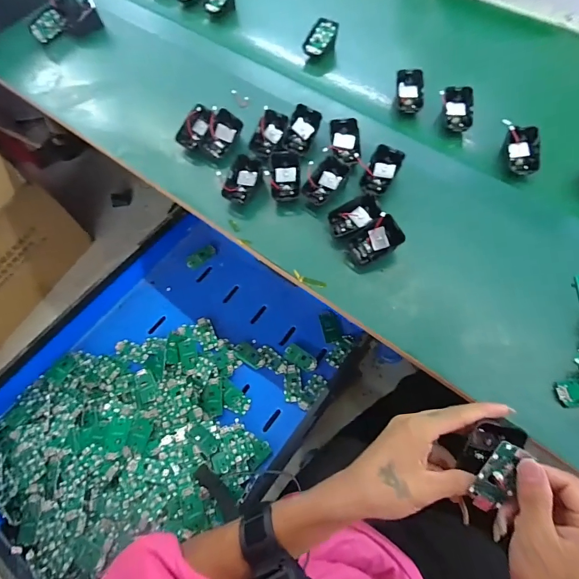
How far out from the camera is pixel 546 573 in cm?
26.3

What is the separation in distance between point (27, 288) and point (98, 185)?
0.634m

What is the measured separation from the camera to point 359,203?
0.492m

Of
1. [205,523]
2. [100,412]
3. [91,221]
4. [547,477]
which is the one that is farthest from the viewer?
[91,221]

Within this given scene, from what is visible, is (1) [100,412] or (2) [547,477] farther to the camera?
(1) [100,412]

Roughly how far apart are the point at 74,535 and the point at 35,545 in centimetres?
5.5

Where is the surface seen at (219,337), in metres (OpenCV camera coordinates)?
(-0.133, 0.091, 0.705)

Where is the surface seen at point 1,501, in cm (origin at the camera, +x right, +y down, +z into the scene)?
(-43.3, 31.9, 56.3)

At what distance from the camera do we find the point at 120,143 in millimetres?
623

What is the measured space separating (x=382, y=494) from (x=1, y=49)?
1.004 meters

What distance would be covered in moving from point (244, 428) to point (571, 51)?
0.872 meters

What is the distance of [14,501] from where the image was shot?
1.849ft

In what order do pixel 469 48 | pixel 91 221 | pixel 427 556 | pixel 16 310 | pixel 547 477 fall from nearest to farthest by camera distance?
pixel 547 477 → pixel 427 556 → pixel 469 48 → pixel 16 310 → pixel 91 221

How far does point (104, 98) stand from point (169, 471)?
66.0 cm

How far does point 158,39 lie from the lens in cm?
74.9

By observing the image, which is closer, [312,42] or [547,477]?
[547,477]

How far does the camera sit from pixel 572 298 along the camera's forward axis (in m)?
0.452

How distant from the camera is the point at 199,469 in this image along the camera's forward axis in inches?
23.08

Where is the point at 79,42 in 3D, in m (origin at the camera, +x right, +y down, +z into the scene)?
(-0.414, -0.488, 0.741)

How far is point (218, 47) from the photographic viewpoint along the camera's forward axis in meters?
0.727

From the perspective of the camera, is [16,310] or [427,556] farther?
[16,310]

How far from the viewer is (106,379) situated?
26.37 inches

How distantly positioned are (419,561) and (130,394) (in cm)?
52.6
